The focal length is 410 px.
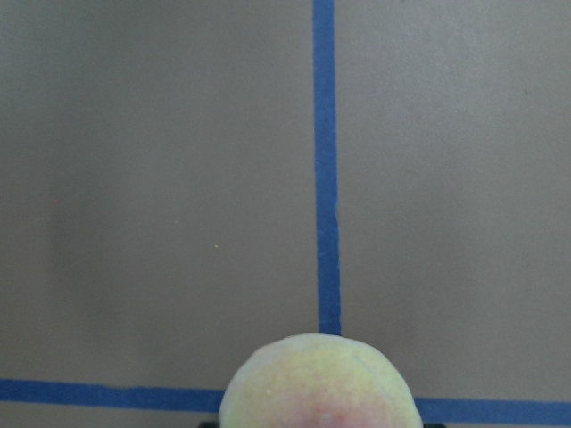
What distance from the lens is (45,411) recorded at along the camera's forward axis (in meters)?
0.187

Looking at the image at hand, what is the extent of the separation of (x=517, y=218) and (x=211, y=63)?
0.156 metres

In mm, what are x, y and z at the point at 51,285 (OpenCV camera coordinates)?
(-110, 35, 193)

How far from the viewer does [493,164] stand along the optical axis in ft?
0.598

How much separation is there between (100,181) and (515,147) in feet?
0.627

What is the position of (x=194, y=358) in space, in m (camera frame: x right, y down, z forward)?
(-0.041, 0.065, 0.184)

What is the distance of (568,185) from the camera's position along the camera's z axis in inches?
7.04

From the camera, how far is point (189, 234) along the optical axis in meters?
0.190

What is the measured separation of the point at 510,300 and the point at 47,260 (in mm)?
210

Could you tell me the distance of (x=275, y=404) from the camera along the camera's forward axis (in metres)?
0.141

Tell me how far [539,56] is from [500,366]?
0.138 meters

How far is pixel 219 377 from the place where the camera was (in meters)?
0.183

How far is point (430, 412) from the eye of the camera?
174 mm

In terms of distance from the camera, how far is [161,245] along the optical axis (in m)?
0.191

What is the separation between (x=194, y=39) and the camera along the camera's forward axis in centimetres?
19.9

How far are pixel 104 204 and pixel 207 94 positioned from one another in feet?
0.235

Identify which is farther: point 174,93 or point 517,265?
point 174,93

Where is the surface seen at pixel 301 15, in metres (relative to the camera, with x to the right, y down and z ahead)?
(0.007, -0.094, 0.196)

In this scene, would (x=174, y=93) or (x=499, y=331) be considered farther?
(x=174, y=93)
